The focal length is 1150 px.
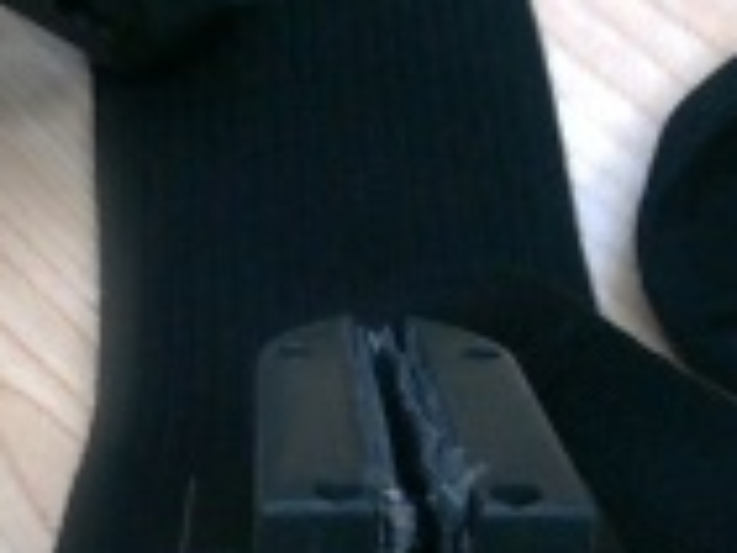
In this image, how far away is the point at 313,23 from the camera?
196 millimetres

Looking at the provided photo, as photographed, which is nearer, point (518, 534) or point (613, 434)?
point (518, 534)

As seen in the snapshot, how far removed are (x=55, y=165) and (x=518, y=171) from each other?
0.074m

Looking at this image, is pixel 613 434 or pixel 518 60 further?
pixel 518 60

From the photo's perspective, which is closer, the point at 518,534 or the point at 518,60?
the point at 518,534

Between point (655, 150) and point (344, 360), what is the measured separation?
0.341ft

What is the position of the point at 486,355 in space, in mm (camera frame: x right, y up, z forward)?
(10, -7, 105)

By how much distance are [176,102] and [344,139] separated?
0.028 meters

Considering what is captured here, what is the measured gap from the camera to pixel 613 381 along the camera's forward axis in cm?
16.4

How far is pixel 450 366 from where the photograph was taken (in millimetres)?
100

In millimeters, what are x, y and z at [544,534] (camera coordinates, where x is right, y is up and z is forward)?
(12, -17, 77)

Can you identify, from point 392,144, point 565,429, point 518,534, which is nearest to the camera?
point 518,534

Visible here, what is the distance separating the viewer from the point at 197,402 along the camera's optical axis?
160 mm

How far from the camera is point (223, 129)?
7.29 inches

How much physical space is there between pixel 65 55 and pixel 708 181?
0.107 m

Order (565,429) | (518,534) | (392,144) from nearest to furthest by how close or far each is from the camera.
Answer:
1. (518,534)
2. (565,429)
3. (392,144)

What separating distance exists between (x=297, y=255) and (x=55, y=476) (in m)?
0.049

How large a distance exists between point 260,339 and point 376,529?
0.296 ft

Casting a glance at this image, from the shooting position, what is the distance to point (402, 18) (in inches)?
7.77

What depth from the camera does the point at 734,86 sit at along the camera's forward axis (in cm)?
19.3

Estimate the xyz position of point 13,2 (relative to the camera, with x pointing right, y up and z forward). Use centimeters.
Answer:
(-5.2, 4.0, 16.7)

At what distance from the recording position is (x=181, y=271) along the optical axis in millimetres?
171

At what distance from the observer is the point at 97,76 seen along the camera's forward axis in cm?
19.0
